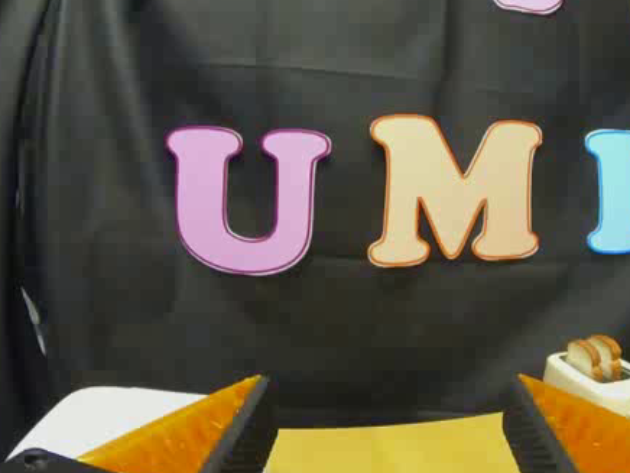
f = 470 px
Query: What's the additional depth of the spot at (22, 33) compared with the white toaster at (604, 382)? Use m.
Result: The spot at (22, 33) is farther by 0.096 m.
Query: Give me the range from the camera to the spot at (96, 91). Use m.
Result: Roughly 0.769 m.
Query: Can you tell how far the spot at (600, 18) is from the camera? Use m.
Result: Estimated at 0.695 m.
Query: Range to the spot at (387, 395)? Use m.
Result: It's 0.868 m away.
